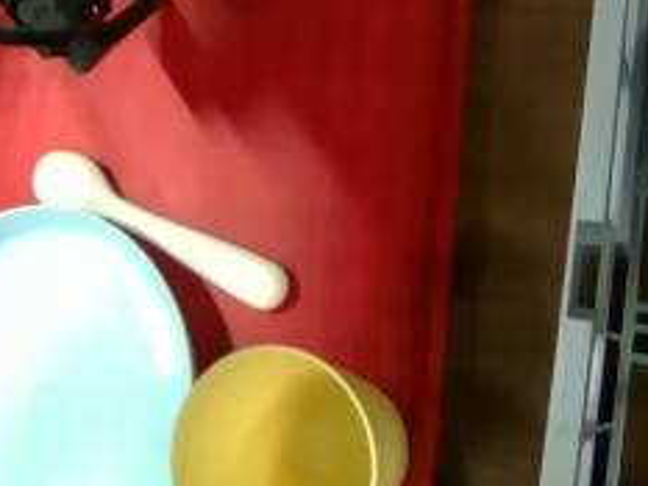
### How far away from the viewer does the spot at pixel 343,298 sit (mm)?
399 millimetres.

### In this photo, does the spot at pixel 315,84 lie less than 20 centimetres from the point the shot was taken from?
No.

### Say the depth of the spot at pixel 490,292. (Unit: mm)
379 millimetres.

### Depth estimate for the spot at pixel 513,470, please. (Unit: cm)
36.6 centimetres.

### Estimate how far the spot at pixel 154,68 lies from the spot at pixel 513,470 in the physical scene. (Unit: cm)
25.4 centimetres.

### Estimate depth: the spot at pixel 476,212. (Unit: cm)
38.5 centimetres.

